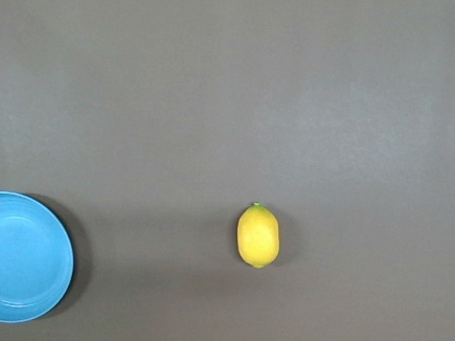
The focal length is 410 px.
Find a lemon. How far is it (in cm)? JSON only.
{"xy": [256, 235], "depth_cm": 54.4}
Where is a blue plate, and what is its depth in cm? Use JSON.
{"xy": [7, 256], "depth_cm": 60.4}
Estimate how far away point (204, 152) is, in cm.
59.8
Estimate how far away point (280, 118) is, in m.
0.593
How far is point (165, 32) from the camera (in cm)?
58.1
